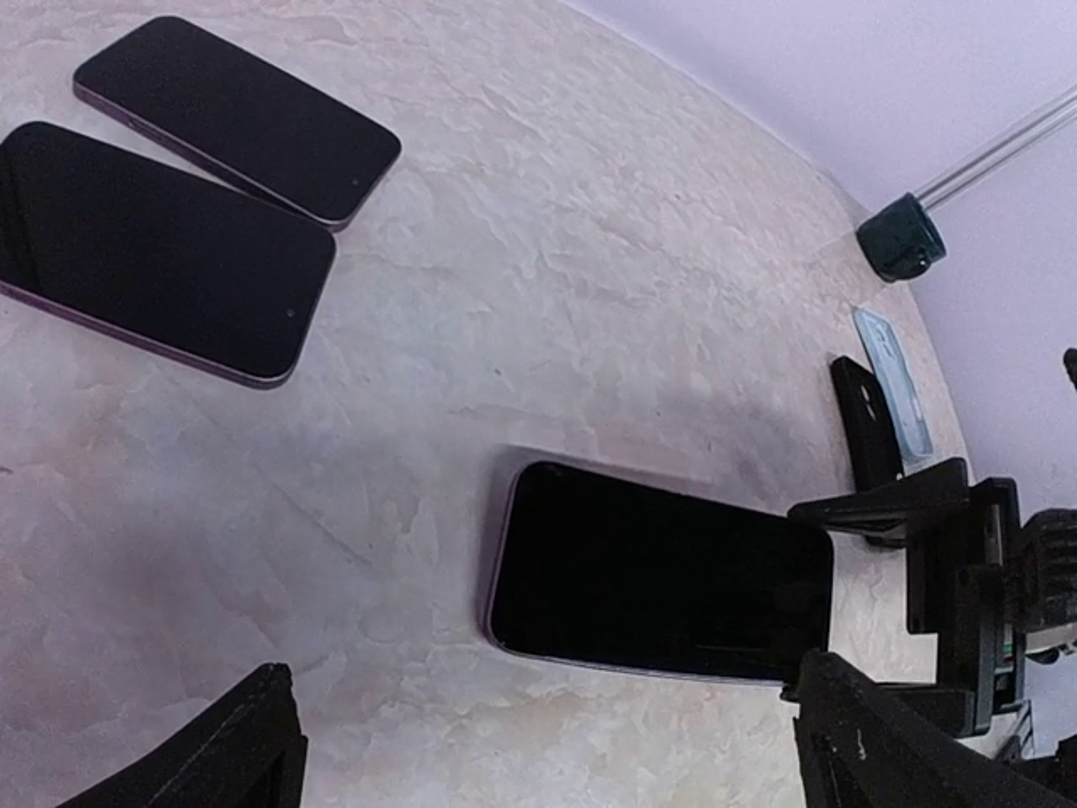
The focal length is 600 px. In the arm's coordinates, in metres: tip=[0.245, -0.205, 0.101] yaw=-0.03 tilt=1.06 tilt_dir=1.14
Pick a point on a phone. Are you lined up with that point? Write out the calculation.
Phone: pixel (180, 85)
Where the gripper would land if it went straight down: (372, 691)
Offset right in the picture ≈ -0.121 m
Offset up in the picture ≈ 0.213 m
Picture right, in the arm's axes = (cos(yaw), sin(yaw)) = (cos(-0.03), sin(-0.03)) = (1.000, -0.030)
Picture up, in the arm's axes = (-sin(yaw), cos(yaw)) = (0.030, 1.000)
Move = offset right * picture right + offset up * picture up = -0.121 * (1.000, -0.030) + 0.213 * (0.030, 1.000) = (-0.115, 0.217) m
Goal = tip + move = (0.245, -0.205) + (-0.115, 0.217) = (0.130, 0.012) m
Length of the move = sqrt((-0.115)^2 + 0.217^2) = 0.246 m
Lined up (within 0.02 m)? 0.246 >= 0.02, so no
